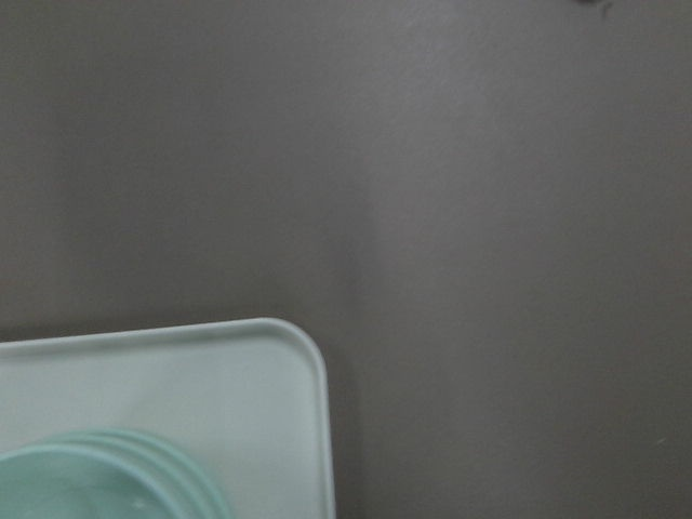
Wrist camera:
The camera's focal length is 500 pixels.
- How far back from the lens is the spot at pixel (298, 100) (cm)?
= 30.0
